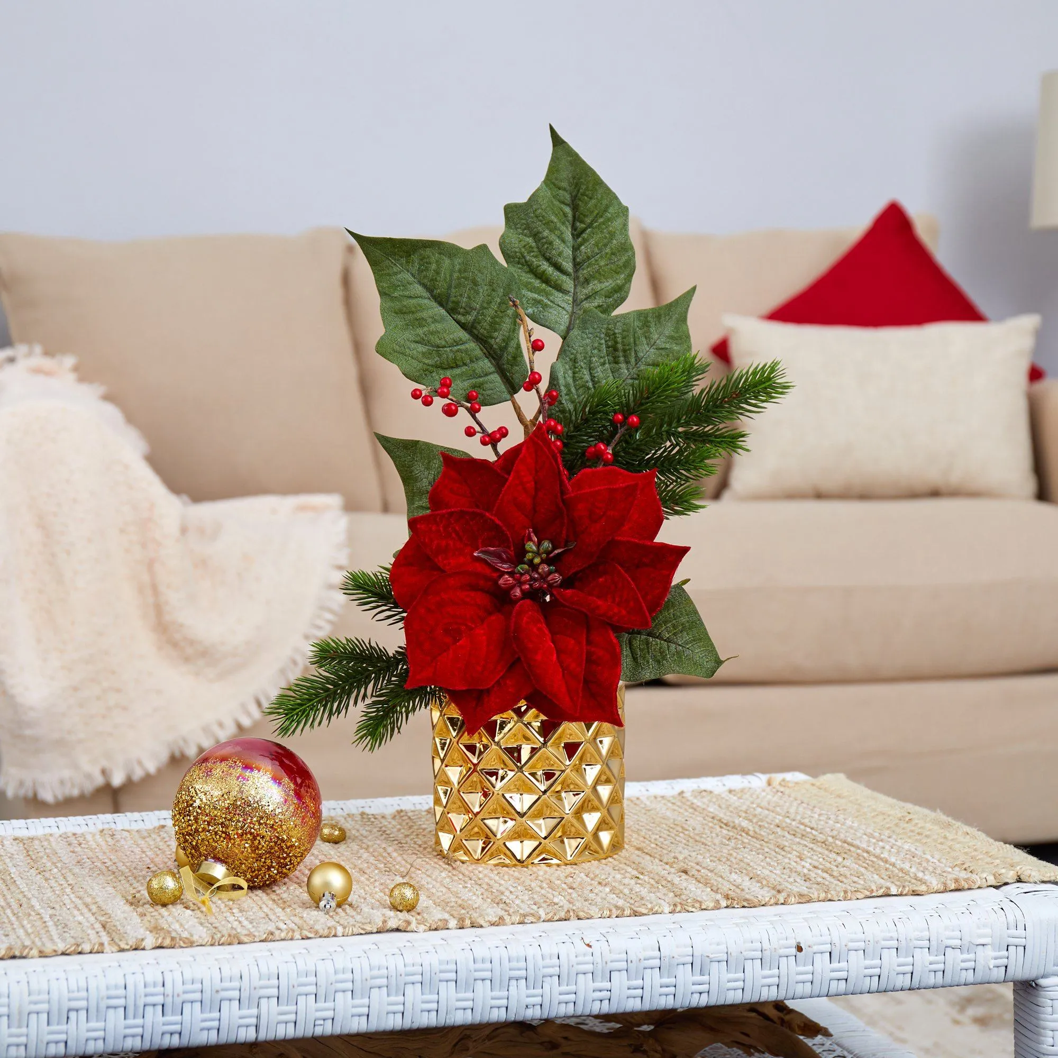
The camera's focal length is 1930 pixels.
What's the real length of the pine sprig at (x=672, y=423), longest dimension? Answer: 0.14 meters.
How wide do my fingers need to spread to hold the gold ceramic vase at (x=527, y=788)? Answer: 0.11 meters.
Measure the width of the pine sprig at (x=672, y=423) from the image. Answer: 0.09 meters.
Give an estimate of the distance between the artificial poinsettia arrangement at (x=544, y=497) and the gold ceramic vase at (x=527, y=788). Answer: 0.18 meters.
